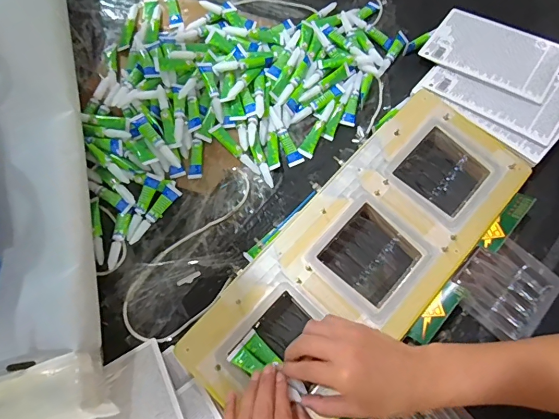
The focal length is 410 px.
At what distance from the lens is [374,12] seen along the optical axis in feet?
1.916

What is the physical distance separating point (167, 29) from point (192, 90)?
12.4 cm

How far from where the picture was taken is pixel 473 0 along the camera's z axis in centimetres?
61.7

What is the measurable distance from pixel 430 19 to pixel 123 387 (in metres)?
0.612

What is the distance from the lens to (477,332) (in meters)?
0.459

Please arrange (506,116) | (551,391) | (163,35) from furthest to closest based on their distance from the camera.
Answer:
1. (163,35)
2. (506,116)
3. (551,391)

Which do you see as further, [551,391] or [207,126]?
[207,126]

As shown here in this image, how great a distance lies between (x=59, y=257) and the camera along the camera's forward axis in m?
0.416

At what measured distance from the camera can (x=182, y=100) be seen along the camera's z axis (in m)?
0.517

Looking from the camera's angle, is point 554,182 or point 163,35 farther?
point 163,35

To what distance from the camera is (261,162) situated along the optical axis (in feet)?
1.686

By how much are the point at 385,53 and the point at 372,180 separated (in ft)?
0.685

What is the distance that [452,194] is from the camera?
0.479 m

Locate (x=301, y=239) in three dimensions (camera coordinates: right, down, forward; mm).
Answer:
(25, 33, 459)

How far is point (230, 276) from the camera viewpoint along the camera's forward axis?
18.97 inches

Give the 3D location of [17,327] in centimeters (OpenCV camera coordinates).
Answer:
(-23.6, 10.6, 38.7)

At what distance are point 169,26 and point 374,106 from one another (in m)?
0.309

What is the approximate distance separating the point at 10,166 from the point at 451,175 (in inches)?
19.13

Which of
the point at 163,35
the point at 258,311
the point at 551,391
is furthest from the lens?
the point at 163,35

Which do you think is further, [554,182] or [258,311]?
[554,182]

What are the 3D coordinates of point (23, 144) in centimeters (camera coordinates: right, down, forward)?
(-27.0, -7.0, 44.1)

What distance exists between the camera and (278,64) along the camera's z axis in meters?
0.534

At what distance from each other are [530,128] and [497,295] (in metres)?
0.205
